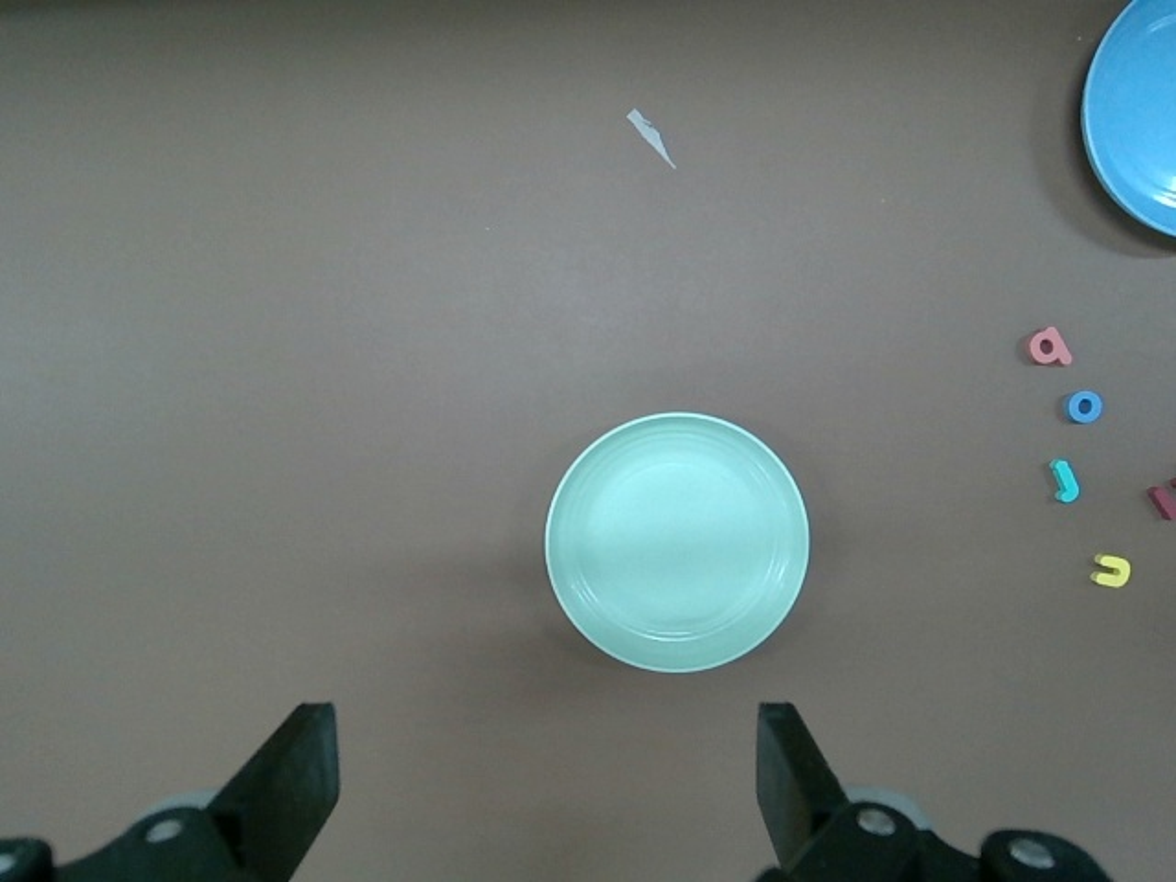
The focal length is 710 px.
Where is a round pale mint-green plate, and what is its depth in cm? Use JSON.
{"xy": [675, 519], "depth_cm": 55.2}
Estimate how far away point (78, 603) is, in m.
0.572
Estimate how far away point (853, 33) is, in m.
0.529
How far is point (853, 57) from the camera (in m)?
0.530
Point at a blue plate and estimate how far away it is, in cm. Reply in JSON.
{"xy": [1129, 101], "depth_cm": 52.4}
